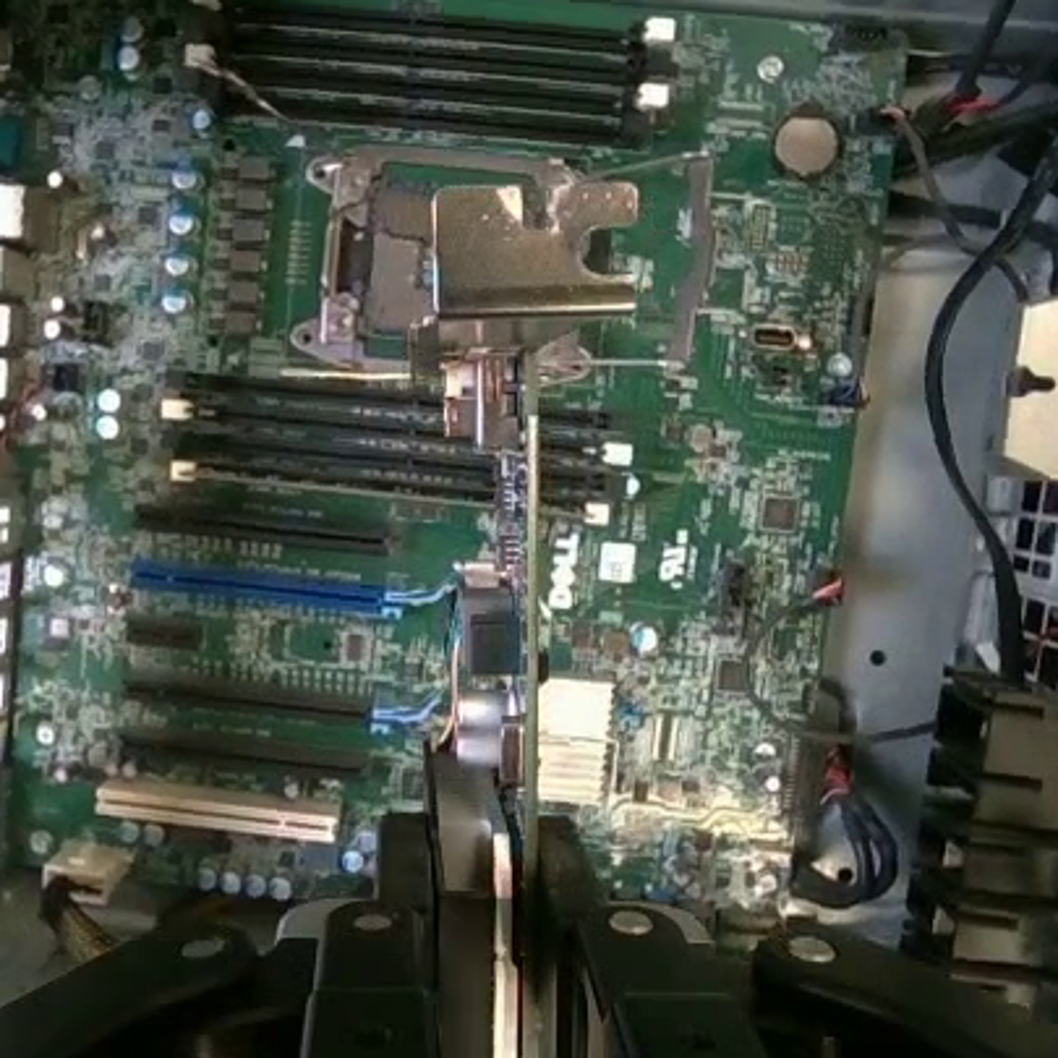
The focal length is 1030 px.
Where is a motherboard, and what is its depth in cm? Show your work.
Pixel: (272, 171)
Opposite edges: (22, 418), (844, 483)
Apparent span = √((844 - 22)² + (483 - 418)²) = 825 px
True span ≈ 28.5 cm
Depth = focal length × true span / apparent span = 1030 × 28.5 / 825 = 35.6 cm
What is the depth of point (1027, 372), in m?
0.260
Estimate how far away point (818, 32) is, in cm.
33.2
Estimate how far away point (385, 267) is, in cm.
34.7
